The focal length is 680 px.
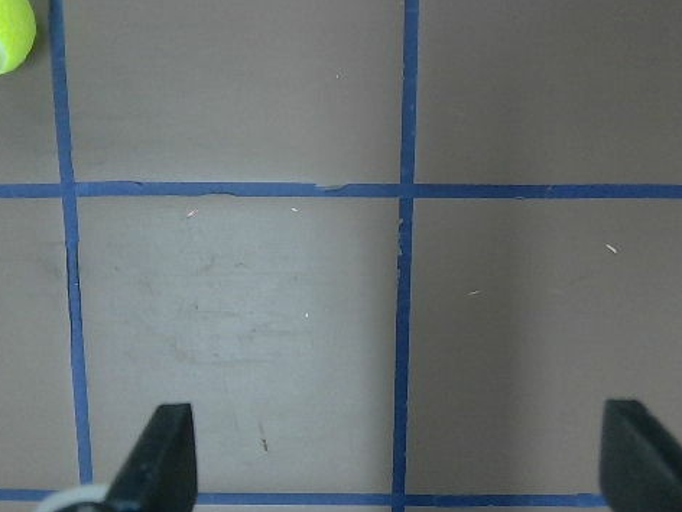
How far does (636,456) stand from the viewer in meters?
0.125

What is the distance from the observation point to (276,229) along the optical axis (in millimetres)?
482

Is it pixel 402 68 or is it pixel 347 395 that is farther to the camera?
pixel 347 395

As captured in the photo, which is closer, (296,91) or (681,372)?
(296,91)

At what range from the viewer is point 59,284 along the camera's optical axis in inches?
19.41

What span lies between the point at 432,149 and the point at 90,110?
0.239 m

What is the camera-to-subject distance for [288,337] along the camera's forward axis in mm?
498

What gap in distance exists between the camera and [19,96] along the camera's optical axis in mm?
468

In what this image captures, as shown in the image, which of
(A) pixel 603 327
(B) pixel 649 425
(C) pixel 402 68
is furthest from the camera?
(A) pixel 603 327

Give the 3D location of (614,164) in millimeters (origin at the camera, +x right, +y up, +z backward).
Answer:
(191, 64, -469)

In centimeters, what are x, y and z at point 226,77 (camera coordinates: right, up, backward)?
(-7.9, 12.2, -46.3)

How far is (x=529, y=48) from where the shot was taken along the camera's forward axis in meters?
0.455

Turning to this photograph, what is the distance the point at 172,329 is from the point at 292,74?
0.203m

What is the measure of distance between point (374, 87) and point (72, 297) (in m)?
0.265

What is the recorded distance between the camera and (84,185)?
47.9 centimetres

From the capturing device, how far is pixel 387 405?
0.507 meters

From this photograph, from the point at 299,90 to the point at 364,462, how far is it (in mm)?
280

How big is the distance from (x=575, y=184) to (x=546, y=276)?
0.225 feet

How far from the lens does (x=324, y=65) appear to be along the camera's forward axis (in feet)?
1.508

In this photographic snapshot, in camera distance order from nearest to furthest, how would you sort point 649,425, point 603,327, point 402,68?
point 649,425, point 402,68, point 603,327

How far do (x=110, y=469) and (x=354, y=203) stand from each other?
27.7cm

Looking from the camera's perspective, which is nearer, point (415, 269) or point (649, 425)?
point (649, 425)

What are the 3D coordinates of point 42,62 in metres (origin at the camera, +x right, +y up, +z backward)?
(-0.204, 0.132, -0.463)
